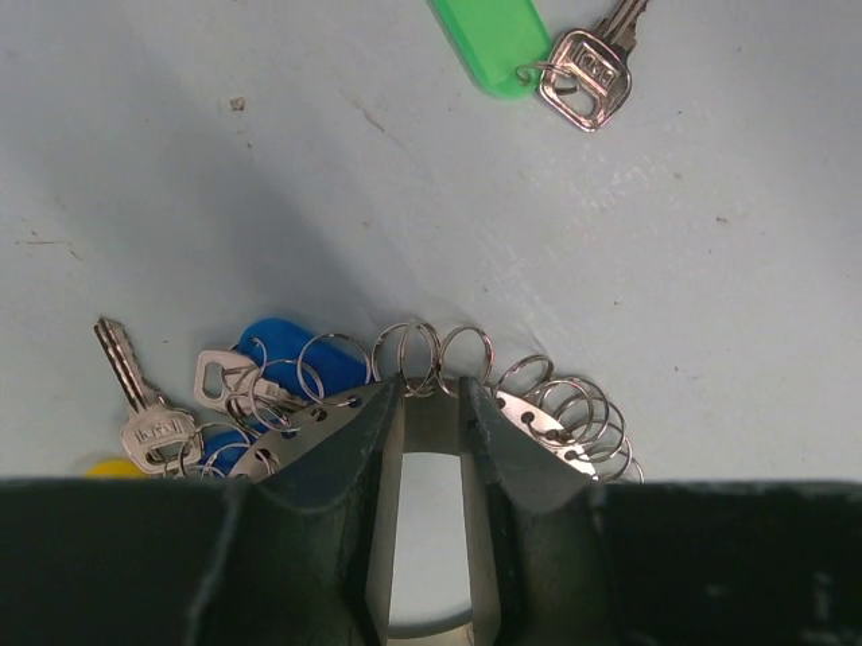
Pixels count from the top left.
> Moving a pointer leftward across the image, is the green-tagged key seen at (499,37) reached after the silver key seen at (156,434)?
no
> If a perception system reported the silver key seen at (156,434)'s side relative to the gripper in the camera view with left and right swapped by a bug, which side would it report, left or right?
right
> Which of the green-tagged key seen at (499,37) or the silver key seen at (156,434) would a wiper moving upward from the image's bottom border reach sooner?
the silver key
